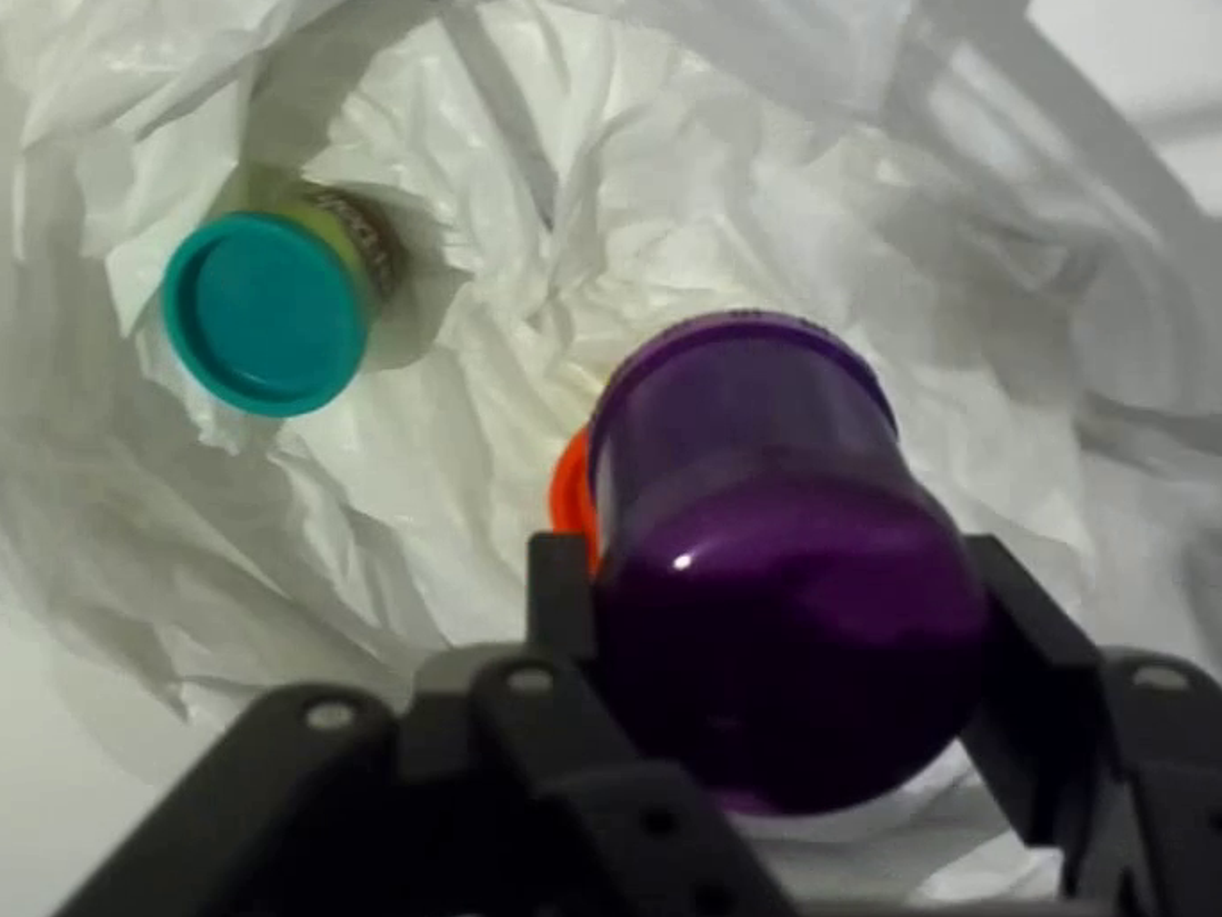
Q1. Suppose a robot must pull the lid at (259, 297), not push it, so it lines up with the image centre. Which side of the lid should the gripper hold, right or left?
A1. right

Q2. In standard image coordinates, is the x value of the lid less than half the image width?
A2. yes

